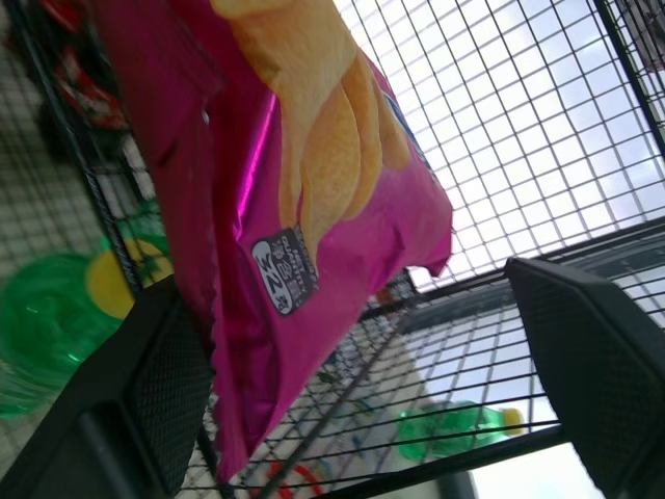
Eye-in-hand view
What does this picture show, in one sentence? A gripper is positioned around a shiny pink snack packet at a black wire rack that also holds green bottles.
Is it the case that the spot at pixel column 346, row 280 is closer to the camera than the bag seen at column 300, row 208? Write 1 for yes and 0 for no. 0
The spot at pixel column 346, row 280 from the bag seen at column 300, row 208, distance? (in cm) Approximately 3.3 cm.
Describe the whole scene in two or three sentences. A shiny magenta snack bag with yellow shapes printed on it hangs between two dark gripper fingers. Around it is a black wire mesh rack, with green bottles with yellow caps and some red items behind the wires. Bright, pale light shows through the mesh at the upper right.
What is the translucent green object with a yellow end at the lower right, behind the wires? It is a plastic bottle with a yellow cap.
